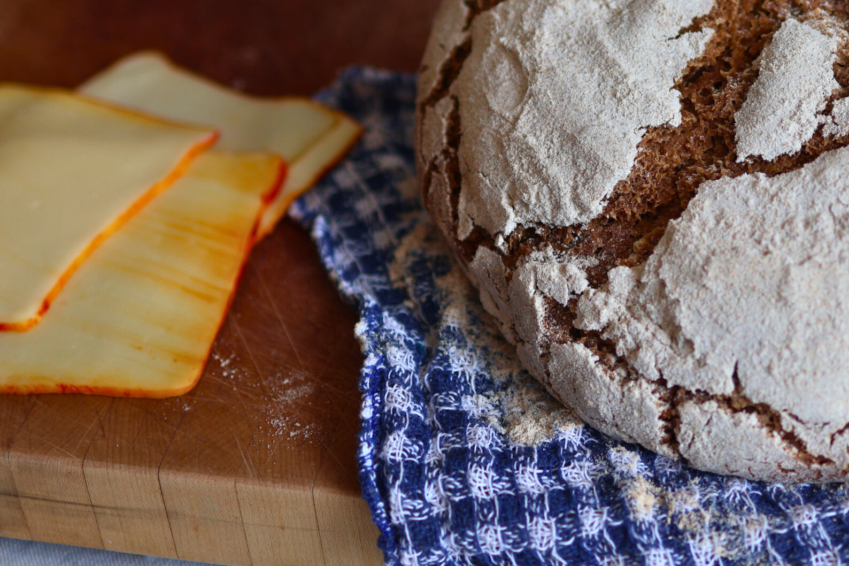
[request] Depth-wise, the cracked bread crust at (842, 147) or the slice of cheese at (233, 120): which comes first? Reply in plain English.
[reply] Weighing the cracked bread crust at (842, 147) against the slice of cheese at (233, 120) for camera distance, the nearer is the cracked bread crust.
